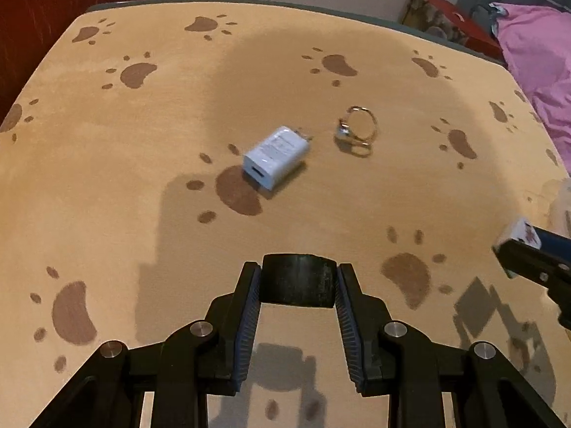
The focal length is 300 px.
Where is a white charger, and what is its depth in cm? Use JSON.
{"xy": [277, 157], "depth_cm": 21.7}
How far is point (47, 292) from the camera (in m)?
0.152
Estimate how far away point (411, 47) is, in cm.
39.0
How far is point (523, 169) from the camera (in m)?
0.315
